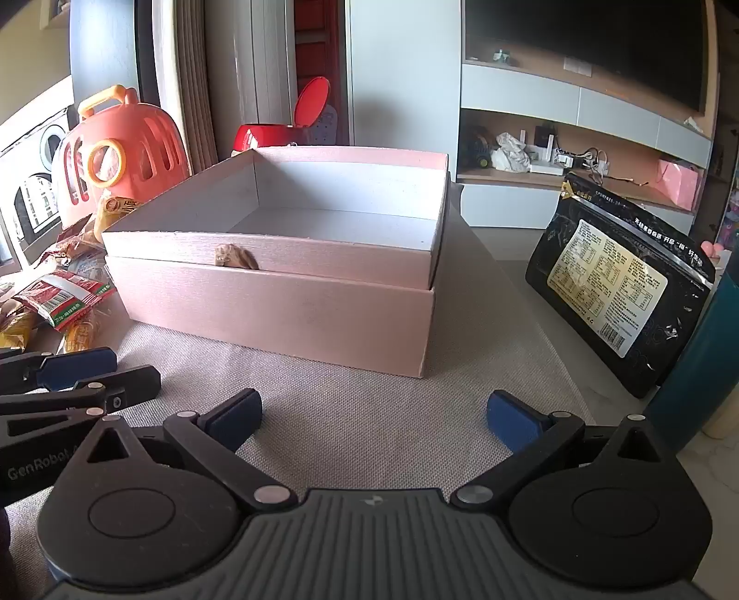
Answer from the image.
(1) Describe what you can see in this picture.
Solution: A robot gripper with dark jaws reaches over a table covered in a greyish cloth, where a pink box stands with small packaged snacks to its left. A black package with a pale label is on the right. Behind them are a washing machine, a curtain, and a wall unit with shelves and a large dark screen.
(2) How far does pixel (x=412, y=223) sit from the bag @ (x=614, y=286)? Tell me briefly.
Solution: Around 9.1 in, point to point.
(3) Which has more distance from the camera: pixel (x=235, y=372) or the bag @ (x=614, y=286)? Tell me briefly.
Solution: the bag @ (x=614, y=286)
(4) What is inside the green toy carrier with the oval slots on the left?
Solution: The carrier is orange-red, not green, and its contents aren't clear.
